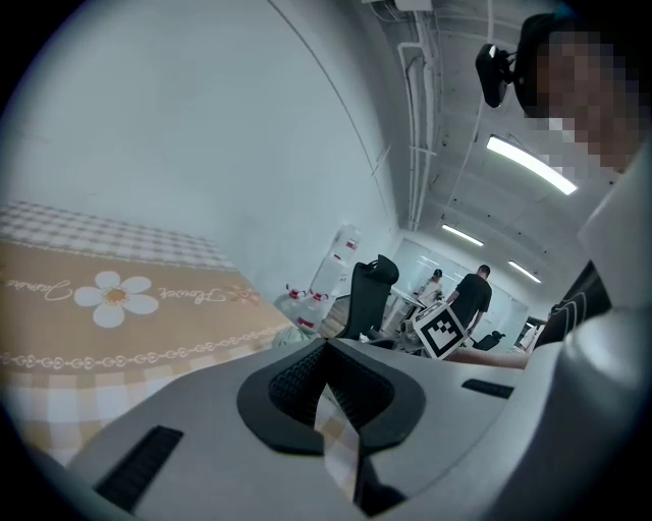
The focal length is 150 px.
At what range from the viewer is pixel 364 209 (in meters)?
2.087

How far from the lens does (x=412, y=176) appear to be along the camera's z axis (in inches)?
85.53

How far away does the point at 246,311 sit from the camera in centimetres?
36.6

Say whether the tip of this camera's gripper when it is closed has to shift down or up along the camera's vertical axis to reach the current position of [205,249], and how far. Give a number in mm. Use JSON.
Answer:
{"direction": "up", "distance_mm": 102}

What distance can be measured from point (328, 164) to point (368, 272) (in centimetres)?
97.5

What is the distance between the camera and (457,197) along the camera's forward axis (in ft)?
9.686

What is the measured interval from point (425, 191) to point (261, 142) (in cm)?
285.5

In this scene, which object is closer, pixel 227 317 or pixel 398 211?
pixel 227 317

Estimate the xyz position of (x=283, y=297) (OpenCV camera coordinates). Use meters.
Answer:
(-0.327, 0.296, 1.206)

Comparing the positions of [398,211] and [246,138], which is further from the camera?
[398,211]

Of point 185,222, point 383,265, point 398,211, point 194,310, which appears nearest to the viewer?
point 194,310

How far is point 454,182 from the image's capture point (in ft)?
8.542

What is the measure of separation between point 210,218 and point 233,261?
12.81 inches

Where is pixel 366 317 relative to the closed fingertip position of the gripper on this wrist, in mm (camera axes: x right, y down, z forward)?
(281, 339, 894)

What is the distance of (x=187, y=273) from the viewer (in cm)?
36.9

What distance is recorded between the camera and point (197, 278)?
375 mm

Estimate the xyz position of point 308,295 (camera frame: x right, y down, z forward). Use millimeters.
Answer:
(-147, 318, 1392)

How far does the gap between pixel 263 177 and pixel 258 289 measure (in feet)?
2.814

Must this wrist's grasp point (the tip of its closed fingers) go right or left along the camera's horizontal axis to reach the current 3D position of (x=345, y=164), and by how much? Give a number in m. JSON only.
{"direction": "right", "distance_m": 0.206}

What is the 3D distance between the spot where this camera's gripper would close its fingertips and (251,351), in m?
0.248

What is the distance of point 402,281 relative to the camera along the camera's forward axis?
167.76 inches

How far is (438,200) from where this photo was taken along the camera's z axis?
3.510 meters

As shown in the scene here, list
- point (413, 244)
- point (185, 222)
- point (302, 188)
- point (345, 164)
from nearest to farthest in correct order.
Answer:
1. point (185, 222)
2. point (302, 188)
3. point (345, 164)
4. point (413, 244)

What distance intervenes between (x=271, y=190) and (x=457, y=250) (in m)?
4.844

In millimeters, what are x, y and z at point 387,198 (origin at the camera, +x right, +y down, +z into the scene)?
(1182, -1163, 2642)

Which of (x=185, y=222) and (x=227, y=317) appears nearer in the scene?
(x=227, y=317)

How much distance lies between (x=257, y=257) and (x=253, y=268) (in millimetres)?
84
